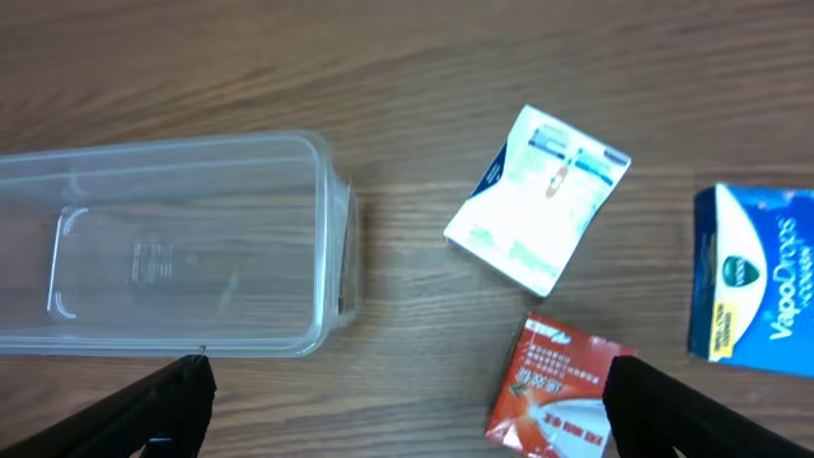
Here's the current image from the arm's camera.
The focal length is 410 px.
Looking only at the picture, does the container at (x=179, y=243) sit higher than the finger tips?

yes

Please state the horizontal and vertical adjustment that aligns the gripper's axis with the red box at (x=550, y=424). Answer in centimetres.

9.3 to the right / 15.3 down

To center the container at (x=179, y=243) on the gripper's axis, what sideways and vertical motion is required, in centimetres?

20.2 to the left / 9.5 down

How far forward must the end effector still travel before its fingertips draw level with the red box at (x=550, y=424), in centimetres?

11.6

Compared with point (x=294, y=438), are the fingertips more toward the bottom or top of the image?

top

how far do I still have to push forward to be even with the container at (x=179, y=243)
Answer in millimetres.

255

